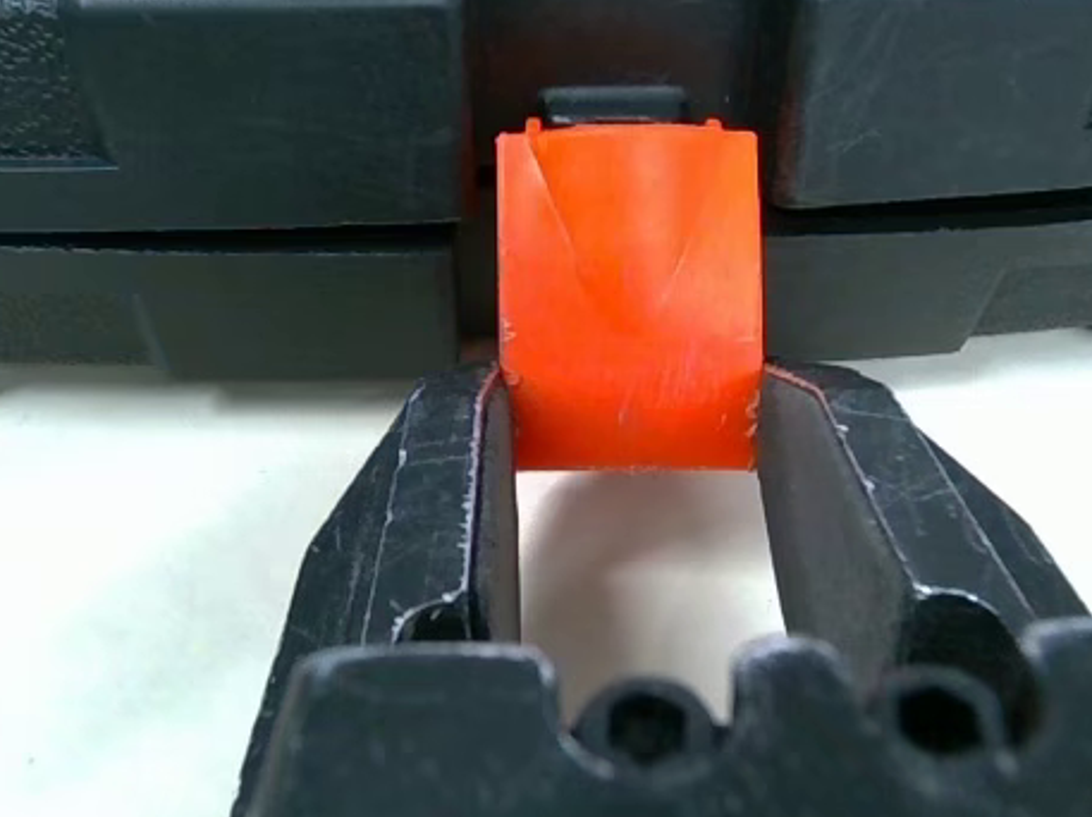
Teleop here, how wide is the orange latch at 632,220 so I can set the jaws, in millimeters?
28 mm.
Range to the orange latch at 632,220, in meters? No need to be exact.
0.10 m.
